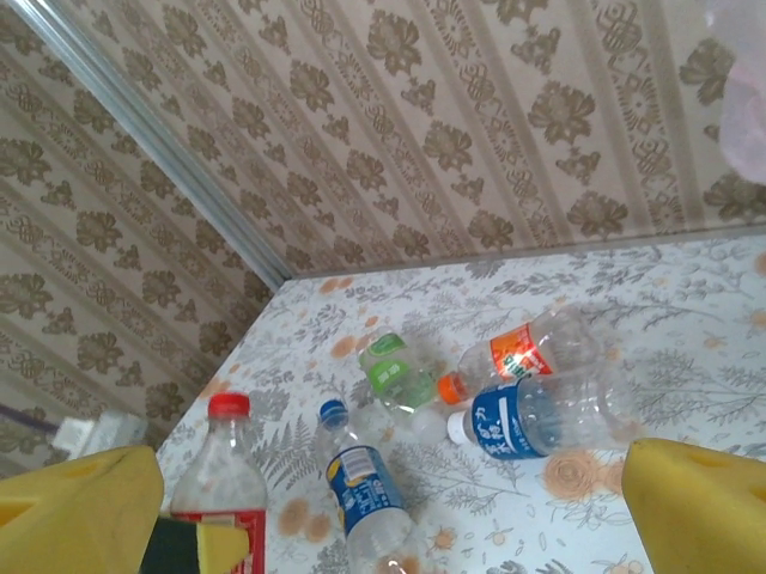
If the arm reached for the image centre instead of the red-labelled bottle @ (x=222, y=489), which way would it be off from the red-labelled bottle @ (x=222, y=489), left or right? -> right
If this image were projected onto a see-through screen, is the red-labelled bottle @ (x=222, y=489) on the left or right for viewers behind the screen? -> right
